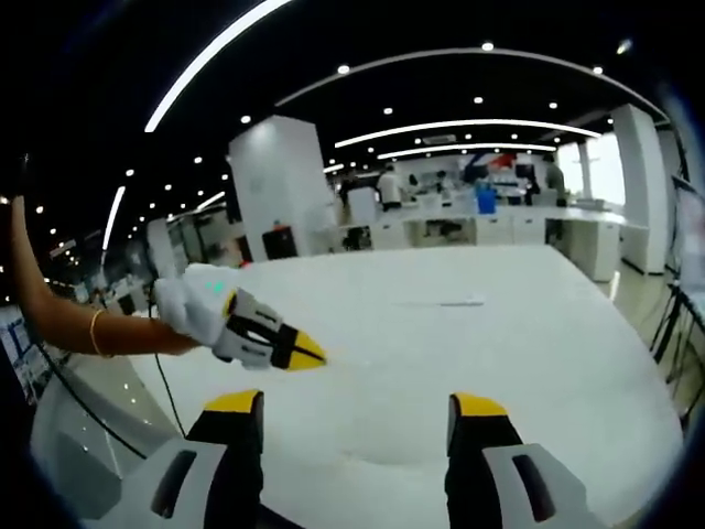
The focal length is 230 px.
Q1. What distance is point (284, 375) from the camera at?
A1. 42.2 cm

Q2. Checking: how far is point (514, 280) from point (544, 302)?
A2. 15.8 cm

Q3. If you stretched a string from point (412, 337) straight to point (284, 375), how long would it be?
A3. 27.5 cm

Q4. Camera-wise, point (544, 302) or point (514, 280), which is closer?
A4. point (544, 302)

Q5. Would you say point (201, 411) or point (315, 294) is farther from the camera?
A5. point (315, 294)

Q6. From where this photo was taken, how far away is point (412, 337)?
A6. 47.0 cm

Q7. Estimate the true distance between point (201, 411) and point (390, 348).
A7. 41.0 cm

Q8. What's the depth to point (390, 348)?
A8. 45.2 cm

